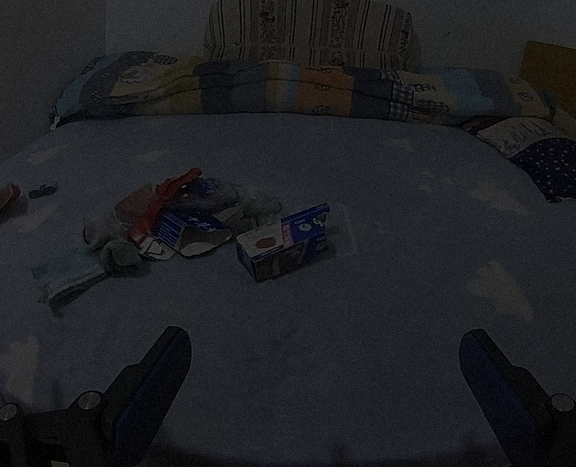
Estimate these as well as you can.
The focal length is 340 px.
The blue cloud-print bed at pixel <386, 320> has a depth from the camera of 304mm.
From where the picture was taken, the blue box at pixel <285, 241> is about 353mm away.
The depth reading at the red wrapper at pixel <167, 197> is 394mm.
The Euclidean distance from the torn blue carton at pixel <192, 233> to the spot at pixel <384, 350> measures 252mm.
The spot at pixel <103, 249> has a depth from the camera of 330mm.
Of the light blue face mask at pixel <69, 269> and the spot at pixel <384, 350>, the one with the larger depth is the light blue face mask at pixel <69, 269>.
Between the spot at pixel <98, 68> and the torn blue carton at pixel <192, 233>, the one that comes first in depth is the torn blue carton at pixel <192, 233>.
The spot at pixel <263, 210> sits 429mm from the camera.
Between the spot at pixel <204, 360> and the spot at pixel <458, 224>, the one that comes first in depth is the spot at pixel <204, 360>.
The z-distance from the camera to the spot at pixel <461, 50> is 1140mm.
